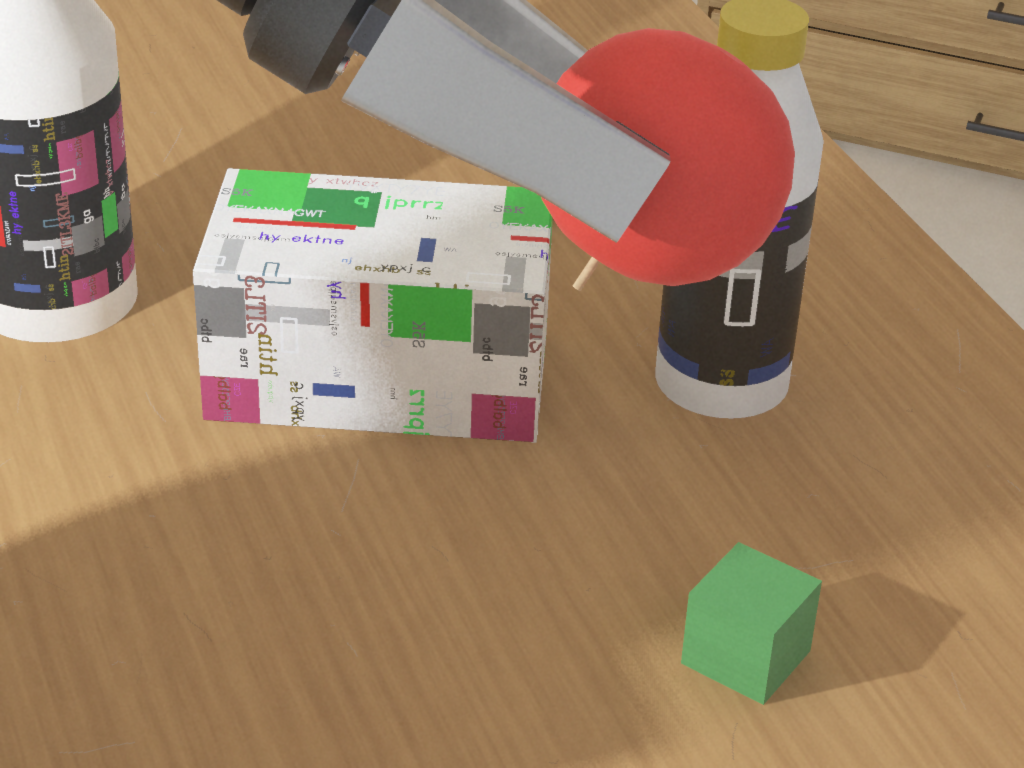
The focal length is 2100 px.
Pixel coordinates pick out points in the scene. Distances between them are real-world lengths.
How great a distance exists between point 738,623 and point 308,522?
0.161m

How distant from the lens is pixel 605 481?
749 millimetres

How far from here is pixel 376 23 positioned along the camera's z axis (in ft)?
1.571

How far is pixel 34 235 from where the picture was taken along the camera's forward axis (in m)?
0.776

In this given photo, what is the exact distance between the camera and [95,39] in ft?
2.469

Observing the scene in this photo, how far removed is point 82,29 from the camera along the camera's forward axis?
74.8 centimetres

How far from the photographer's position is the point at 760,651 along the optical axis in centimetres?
65.2

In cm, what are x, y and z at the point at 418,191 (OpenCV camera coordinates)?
(-3.5, -7.1, 77.6)

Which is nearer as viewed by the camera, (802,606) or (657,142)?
(657,142)

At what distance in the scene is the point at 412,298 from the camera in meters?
0.730

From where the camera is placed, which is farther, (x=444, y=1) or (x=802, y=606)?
(x=802, y=606)

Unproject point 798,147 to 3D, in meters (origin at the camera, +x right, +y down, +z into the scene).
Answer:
(0.098, -0.081, 0.721)

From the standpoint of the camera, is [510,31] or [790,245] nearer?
[510,31]

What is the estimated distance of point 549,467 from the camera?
2.476 ft

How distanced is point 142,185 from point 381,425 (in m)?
0.201

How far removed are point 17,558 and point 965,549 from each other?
1.063 ft

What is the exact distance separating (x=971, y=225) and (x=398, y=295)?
1.874 meters
